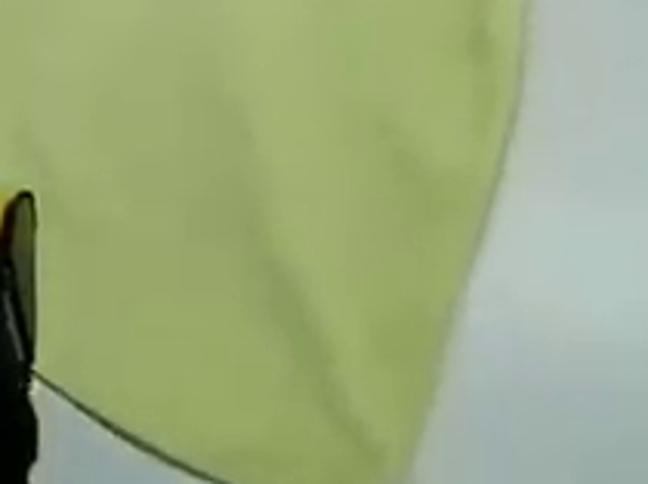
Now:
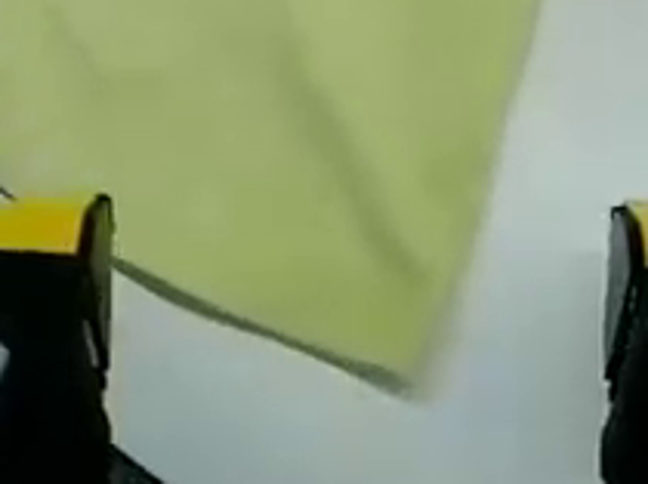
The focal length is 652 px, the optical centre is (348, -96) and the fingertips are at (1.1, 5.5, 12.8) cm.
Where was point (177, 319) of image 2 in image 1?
[133, 460]
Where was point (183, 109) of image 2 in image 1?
[145, 257]
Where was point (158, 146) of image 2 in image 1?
[123, 287]
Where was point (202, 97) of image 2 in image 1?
[163, 246]
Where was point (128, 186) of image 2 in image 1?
[87, 321]
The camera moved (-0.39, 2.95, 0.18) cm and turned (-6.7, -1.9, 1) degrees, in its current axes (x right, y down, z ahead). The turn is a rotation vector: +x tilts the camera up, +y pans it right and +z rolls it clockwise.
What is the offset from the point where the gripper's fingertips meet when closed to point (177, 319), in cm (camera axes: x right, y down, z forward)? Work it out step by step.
Match in image 1: (133, 460)
Lens distortion: too large to triangulate
Estimated depth: about 13.7 cm
Right of the camera: about -4.3 cm
Down from the camera: about 10.5 cm
From the fingertips = (right, down, depth) - fingertips = (-4.3, 10.5, 13.7) - (1.1, 5.5, 12.8) = (-5.4, 5.0, 0.9) cm
Between the fingers? no
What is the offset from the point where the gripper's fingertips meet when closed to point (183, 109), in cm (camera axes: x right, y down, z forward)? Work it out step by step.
Match in image 1: (145, 257)
Lens distortion: too large to triangulate
Estimated depth: about 19.3 cm
Right of the camera: about -5.2 cm
Down from the camera: about 6.4 cm
From the fingertips = (right, down, depth) - fingertips = (-5.2, 6.4, 19.3) - (1.1, 5.5, 12.8) = (-6.3, 0.9, 6.5) cm
Between the fingers? no
